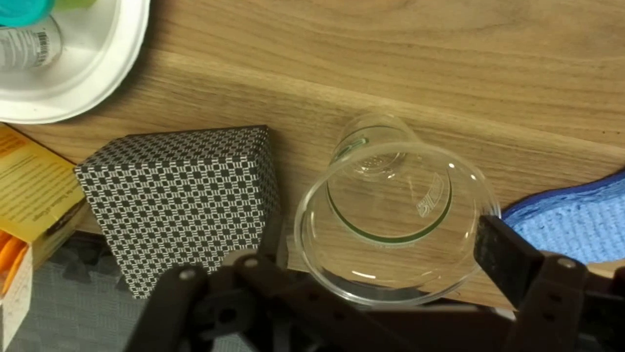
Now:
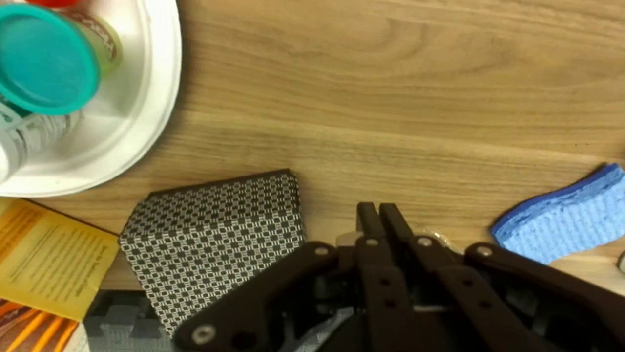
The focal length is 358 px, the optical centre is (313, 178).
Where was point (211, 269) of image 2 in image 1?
[164, 211]
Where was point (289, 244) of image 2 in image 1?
[244, 195]
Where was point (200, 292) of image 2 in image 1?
[154, 236]
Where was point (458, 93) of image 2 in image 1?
[457, 55]
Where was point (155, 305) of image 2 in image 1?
[110, 243]
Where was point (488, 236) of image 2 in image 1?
hidden
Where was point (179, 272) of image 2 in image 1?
[133, 210]
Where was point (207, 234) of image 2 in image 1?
[158, 172]
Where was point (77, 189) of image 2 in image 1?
[53, 119]
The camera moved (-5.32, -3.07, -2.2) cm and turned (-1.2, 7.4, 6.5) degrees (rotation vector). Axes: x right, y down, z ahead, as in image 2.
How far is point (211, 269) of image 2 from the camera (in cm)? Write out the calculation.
In image 1: (164, 211)
Lens distortion: small
Without the rotation = (164, 211) rotated by (1.2, -7.4, -6.5) degrees = (112, 226)
Disparity in x = 112 − 211 = -99 px
Pixels from centre = 112 − 313 = -201 px
Depth = (focal length × move right − pixels from centre × move ahead) / disparity = (358 × (-5.32) − (-201) × (-2.2)) / (-99) = (-1904.56 − 442.2) / (-99) = -2346.76 / (-99) = 23.7 cm
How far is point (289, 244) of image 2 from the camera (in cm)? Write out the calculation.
In image 1: (244, 195)
Lens distortion: small
Without the rotation = (244, 195) rotated by (1.2, -7.4, -6.5) degrees = (197, 199)
Disparity in x = 197 − 289 = -92 px
Pixels from centre = 197 − 313 = -116 px
Depth = (focal length × move right − pixels from centre × move ahead) / disparity = (358 × (-5.32) − (-116) × (-2.2)) / (-92) = (-1904.56 − 255.2) / (-92) = -2159.76 / (-92) = 23.5 cm
